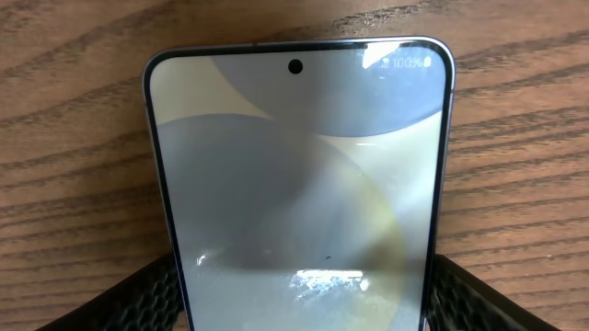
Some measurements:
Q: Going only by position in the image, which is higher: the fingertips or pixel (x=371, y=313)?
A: The fingertips are higher in the image.
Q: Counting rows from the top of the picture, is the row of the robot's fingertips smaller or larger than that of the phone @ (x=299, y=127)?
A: The row number is larger for the robot's fingertips.
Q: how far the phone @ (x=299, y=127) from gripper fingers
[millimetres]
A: The phone @ (x=299, y=127) sits 48 millimetres from the gripper's fingertips.
